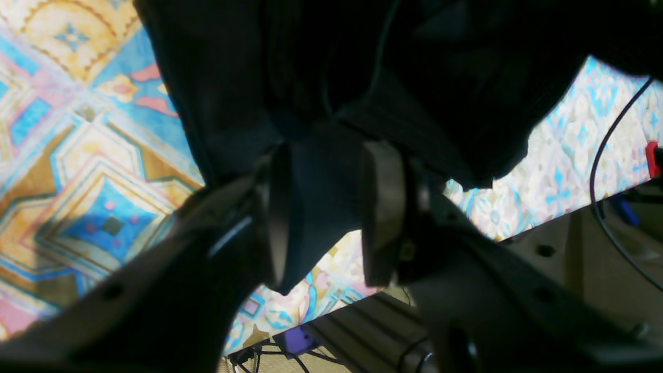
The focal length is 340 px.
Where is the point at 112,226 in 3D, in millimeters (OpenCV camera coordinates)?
(-109, 20, 169)

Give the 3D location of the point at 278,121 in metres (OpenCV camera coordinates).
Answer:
(-0.030, -0.036, 0.189)

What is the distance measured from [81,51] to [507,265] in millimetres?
196

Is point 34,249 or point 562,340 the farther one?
point 34,249

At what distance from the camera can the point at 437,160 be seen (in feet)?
0.789

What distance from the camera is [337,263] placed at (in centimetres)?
23.6

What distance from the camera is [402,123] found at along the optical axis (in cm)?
22.4

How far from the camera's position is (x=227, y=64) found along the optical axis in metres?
0.170

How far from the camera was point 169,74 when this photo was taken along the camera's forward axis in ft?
0.551

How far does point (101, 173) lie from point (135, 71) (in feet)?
0.175

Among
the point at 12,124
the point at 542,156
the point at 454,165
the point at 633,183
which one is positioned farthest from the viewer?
the point at 633,183

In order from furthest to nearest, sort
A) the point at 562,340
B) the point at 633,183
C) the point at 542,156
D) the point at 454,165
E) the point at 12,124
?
the point at 633,183
the point at 542,156
the point at 454,165
the point at 12,124
the point at 562,340

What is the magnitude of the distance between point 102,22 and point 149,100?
41 mm

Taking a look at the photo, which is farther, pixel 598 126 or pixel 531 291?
pixel 598 126

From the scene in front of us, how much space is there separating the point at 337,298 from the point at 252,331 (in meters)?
0.063

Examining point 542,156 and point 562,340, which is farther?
point 542,156

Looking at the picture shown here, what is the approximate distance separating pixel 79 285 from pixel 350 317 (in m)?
0.242

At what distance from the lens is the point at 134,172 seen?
0.172 metres

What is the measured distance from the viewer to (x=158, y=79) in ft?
0.577

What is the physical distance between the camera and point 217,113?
0.173 metres

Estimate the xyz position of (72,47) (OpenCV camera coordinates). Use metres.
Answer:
(-0.121, -0.065, 0.157)

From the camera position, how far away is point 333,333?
35.4 centimetres

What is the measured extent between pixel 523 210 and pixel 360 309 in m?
0.203
